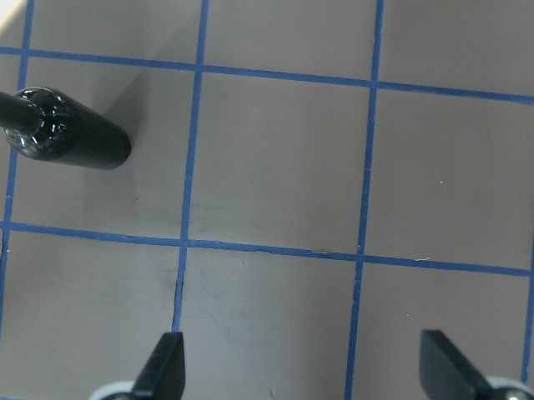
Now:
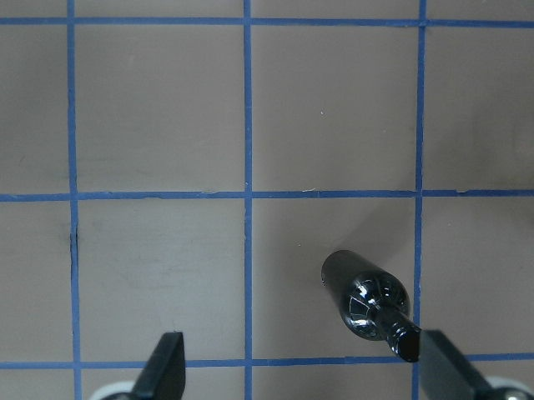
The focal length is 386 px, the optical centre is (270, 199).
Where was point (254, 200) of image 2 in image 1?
[365, 264]
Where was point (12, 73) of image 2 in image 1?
[136, 115]
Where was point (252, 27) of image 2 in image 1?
[378, 90]
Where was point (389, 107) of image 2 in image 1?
[510, 183]
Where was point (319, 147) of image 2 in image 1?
[436, 217]
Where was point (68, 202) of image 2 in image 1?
[177, 248]
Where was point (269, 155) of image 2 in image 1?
[385, 220]
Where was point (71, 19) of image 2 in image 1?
[199, 66]
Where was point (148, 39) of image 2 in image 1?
[274, 94]
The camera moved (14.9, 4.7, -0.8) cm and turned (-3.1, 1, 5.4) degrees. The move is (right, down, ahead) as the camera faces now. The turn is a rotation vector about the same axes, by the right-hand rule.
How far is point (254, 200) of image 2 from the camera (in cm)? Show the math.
Match in image 1: (365, 264)
Lens distortion: small
With the camera's turn undone = (365, 264) rotated by (3.1, -1, -5.4) degrees = (362, 234)
Disparity in x = 362 - 254 = 108 px
Pixels from centre = 362 - 270 = 92 px
Depth = (focal length · move right - pixels from centre · move ahead) / disparity = (386 · 14.9 - 92 · (-0.8)) / 108 = (5751.4 - (-73.6)) / 108 = 5825 / 108 = 53.9 cm
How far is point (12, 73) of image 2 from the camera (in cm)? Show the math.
Match in image 1: (136, 115)
Lens distortion: small
With the camera's turn undone = (136, 115) rotated by (3.1, -1, -5.4) degrees = (118, 106)
Disparity in x = 118 - 12 = 106 px
Pixels from centre = 118 - 270 = -152 px
Depth = (focal length · move right - pixels from centre · move ahead) / disparity = (386 · 14.9 - (-152) · (-0.8)) / 106 = (5751.4 - 121.6) / 106 = 5629.8 / 106 = 53.1 cm
